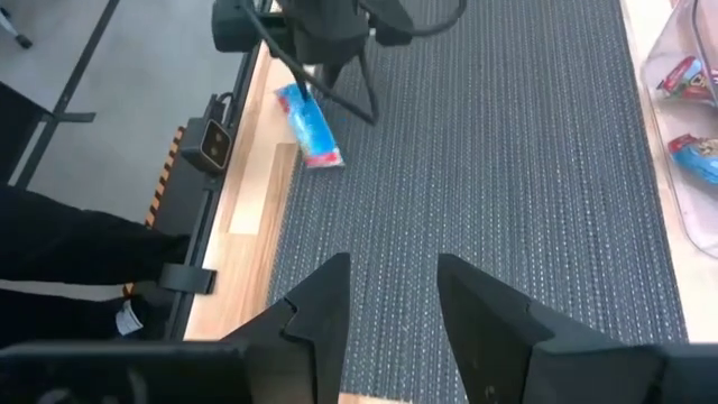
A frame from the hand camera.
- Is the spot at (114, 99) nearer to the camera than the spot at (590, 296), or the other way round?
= spot at (590, 296)
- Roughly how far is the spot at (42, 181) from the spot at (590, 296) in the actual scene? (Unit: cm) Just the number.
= 206.0
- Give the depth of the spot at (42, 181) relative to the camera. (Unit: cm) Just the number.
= 159.2
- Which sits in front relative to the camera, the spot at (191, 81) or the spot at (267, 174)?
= spot at (267, 174)
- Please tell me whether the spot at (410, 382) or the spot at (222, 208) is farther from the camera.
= spot at (222, 208)
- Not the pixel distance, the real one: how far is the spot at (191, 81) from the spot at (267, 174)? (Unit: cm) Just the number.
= 154.1
